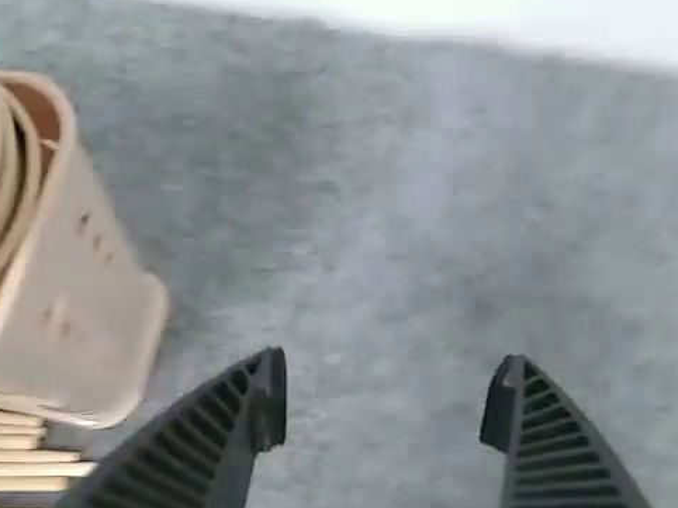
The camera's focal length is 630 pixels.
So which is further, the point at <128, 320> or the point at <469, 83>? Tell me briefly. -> The point at <469, 83> is the more distant one.
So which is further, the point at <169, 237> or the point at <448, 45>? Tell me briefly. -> The point at <448, 45> is the more distant one.
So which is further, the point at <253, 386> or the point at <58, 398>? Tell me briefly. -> The point at <58, 398> is the more distant one.
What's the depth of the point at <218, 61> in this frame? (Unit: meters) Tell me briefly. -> Roughly 0.339 m from the viewpoint.
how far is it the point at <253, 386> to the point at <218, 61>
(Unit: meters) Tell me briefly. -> It's about 0.262 m.
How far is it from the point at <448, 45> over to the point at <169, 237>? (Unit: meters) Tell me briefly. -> Approximately 0.186 m.
